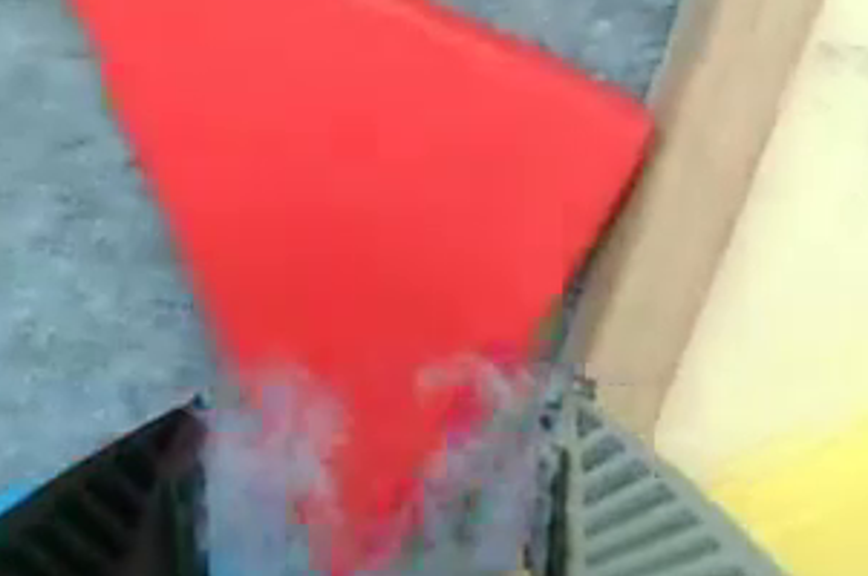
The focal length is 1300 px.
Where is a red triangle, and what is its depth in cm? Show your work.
Pixel: (384, 180)
Endpoints: (156, 197), (508, 38)
Apparent span = sqrt((508 - 156)**2 + (197 - 38)**2) = 386 px
Actual span ~ 3.9 cm
Depth = focal length * actual span / apparent span = 1300 * 3.9 / 386 = 13.1 cm
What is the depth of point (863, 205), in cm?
13.7
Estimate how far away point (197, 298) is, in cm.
14.5
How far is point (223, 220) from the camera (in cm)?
13.3
